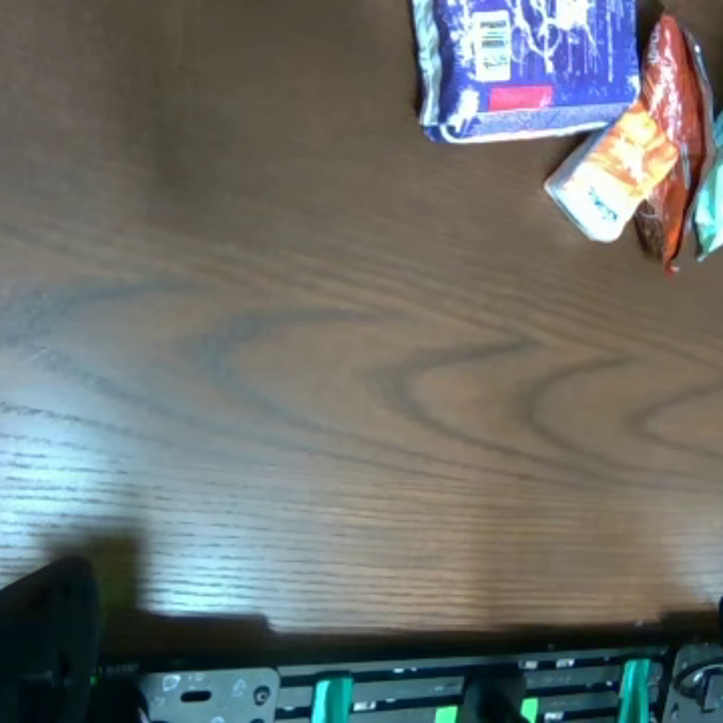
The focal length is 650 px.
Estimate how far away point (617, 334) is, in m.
0.47
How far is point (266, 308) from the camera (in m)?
0.36
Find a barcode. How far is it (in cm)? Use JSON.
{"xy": [495, 49], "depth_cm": 33.8}
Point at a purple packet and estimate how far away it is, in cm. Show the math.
Position in the image: (531, 63)
Opposite edges: (422, 71), (639, 71)
Apparent size = 639 - 422 = 217 px
Physical size ~ 12.5 cm
Distance from the camera = focal length * physical size / apparent size = 650 * 12.5 / 217 = 37.4 cm
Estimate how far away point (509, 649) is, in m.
0.45
